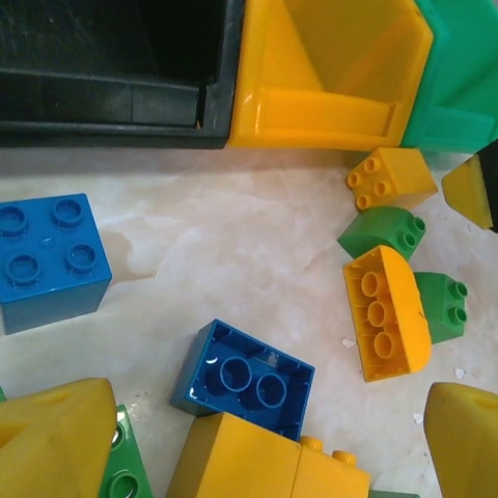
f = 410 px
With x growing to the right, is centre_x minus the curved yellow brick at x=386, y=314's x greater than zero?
no

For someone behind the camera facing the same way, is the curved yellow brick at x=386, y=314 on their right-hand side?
yes

